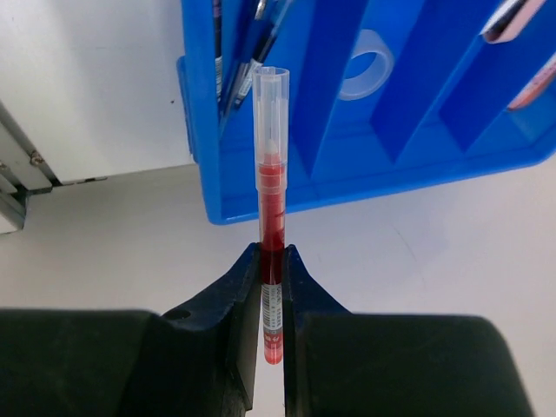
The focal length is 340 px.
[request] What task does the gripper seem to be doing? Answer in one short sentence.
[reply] It seems to be moving a pen to or from a divided organizer.
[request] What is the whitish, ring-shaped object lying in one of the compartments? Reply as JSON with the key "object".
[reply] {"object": "roll of tape"}
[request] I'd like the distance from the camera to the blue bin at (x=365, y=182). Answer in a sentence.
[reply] I'd estimate 30 centimetres.
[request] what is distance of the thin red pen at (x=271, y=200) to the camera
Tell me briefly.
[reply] Depth: 12 centimetres.
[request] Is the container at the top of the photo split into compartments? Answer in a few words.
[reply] Yes, it has dividers.
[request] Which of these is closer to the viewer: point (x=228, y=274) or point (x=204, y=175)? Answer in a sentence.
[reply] Point (x=228, y=274) is nearer.
